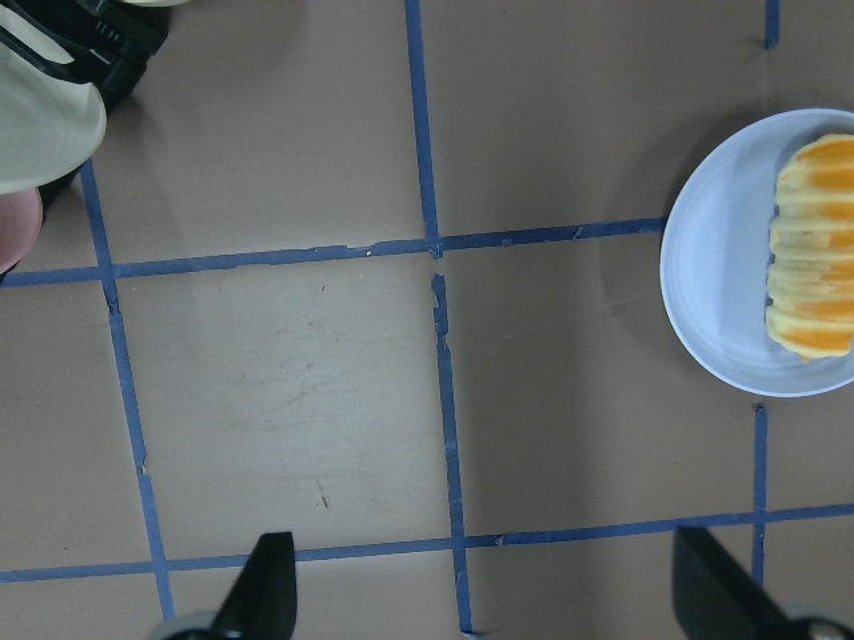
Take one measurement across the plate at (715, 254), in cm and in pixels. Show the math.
Physical size ~ 19.7 cm
Edge pixels: (757, 122), (757, 392)
Size in pixels = 392 - 122 = 270 px
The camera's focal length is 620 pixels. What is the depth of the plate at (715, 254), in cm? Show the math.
Depth = focal length * physical size / size in pixels = 620 * 19.7 / 270 = 45.2 cm
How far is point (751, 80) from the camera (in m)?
0.43
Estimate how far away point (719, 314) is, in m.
0.47
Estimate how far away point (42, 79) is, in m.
0.40
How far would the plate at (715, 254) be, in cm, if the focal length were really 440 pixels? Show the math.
Depth = focal length * physical size / size in pixels = 440 * 19.7 / 270 = 32.1 cm
